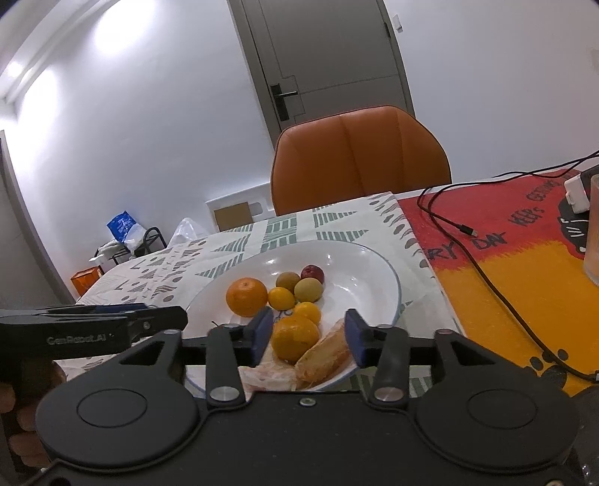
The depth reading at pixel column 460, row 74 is 32.9 inches.
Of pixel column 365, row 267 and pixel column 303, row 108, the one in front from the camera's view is pixel column 365, row 267.
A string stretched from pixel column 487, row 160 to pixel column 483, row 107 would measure 8.6 inches.
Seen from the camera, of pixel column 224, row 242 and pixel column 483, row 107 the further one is pixel column 483, row 107.
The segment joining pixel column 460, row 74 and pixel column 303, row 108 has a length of 37.1 inches.
